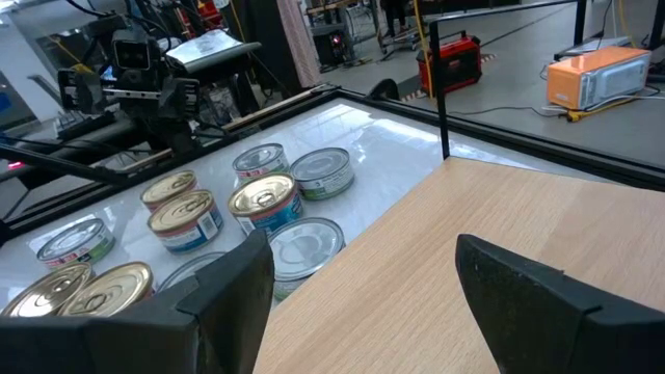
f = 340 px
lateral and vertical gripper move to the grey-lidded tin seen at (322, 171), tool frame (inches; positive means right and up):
-1.1, -3.0
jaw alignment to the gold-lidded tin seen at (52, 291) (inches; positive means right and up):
-12.2, -6.6
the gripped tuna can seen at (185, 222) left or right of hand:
left
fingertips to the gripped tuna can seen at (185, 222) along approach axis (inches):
10.3
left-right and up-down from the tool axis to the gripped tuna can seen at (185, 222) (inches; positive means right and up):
-7.5, -4.8
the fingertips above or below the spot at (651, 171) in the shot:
below
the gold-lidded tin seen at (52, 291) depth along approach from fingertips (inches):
7.6
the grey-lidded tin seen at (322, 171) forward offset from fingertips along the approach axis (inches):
12.4
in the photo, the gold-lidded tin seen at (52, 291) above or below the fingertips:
below
